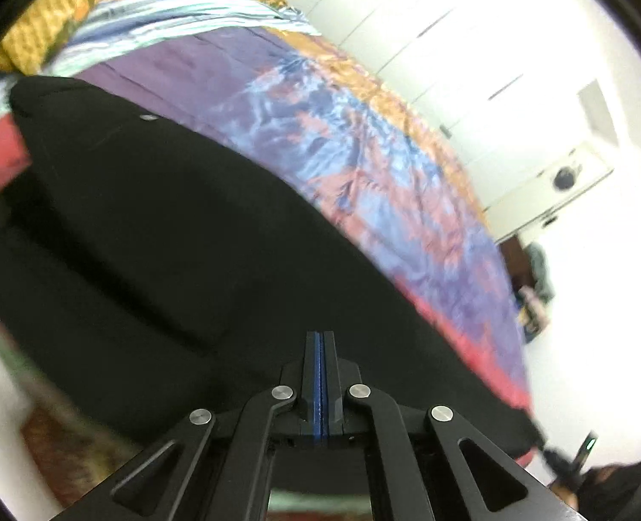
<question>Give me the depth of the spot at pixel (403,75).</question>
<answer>Roughly 1621 millimeters.</answer>
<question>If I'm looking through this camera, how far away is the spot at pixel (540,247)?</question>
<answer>Roughly 1844 millimeters.</answer>
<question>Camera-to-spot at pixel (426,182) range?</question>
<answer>Roughly 662 millimeters.</answer>
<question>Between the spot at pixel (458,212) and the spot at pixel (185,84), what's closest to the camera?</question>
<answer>The spot at pixel (185,84).</answer>
